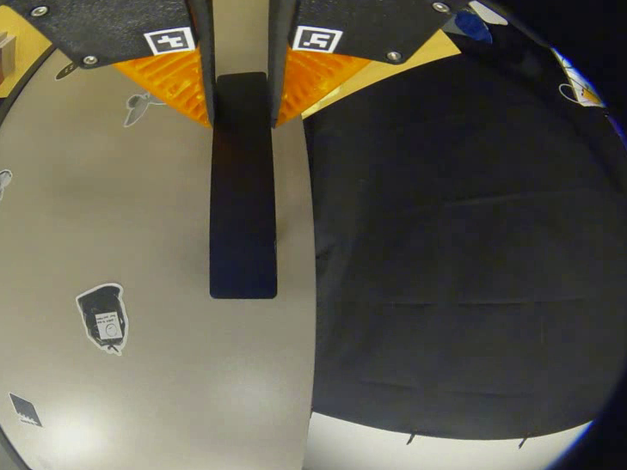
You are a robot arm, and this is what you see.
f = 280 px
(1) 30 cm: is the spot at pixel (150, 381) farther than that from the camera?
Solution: No
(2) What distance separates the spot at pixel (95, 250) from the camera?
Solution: Around 12.9 cm
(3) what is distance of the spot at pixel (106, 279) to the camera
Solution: Around 12.7 cm
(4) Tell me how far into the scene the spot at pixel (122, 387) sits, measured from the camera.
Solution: Around 11.6 cm
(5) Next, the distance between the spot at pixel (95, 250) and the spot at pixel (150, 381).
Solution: Around 9.7 cm
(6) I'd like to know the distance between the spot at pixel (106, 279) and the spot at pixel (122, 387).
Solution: Around 7.9 cm
